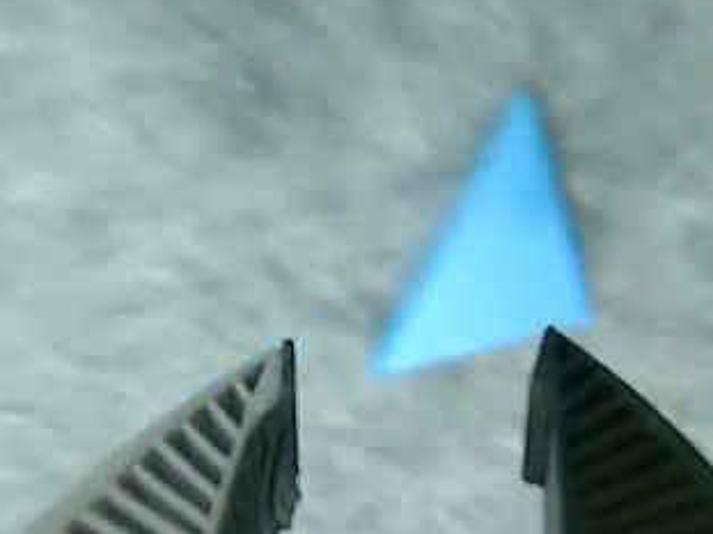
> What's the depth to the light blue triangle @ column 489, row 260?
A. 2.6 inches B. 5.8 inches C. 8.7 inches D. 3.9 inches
B. 5.8 inches
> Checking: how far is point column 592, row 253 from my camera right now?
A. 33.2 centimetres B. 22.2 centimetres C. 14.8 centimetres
C. 14.8 centimetres
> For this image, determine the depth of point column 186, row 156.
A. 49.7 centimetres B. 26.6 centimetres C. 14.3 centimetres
C. 14.3 centimetres
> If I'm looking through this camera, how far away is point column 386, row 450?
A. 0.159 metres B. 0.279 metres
A. 0.159 metres
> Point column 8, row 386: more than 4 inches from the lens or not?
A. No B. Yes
B. Yes
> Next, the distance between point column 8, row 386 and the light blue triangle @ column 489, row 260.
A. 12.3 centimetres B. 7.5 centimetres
B. 7.5 centimetres
